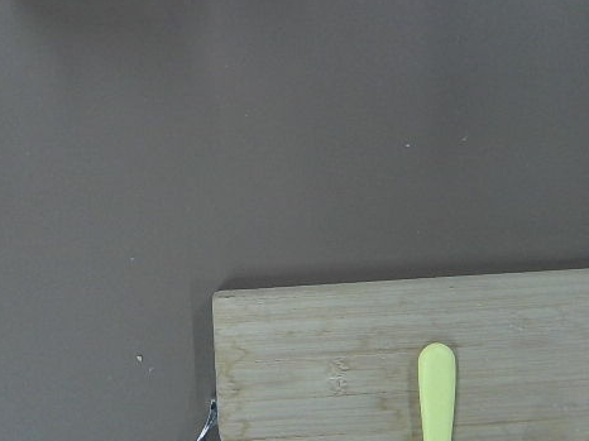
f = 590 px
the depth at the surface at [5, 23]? 34.0 cm.
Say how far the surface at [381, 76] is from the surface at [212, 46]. 10.5 cm.
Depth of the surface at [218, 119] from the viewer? 35.3 cm.
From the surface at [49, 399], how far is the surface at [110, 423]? 3.9 cm.
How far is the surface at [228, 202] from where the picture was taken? 35.3 cm.
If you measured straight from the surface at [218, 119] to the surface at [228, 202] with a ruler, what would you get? 5.1 cm.
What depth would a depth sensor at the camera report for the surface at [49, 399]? 34.5 cm.
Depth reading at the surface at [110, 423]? 34.7 cm.
